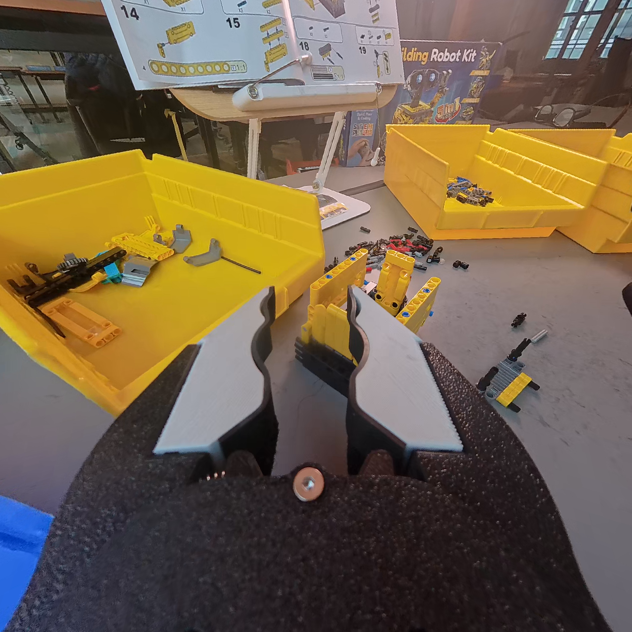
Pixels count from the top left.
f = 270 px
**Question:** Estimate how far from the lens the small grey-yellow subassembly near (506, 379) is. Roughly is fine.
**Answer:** Around 21 centimetres.

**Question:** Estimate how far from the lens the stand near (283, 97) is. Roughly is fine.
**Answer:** Around 29 centimetres.

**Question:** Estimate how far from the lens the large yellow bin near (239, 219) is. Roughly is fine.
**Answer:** Around 30 centimetres.

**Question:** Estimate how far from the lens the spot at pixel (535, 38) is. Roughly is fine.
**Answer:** Around 70 centimetres.

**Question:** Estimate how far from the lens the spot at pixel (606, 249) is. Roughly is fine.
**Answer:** Around 36 centimetres.

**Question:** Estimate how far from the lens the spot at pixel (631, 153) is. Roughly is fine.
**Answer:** Around 48 centimetres.

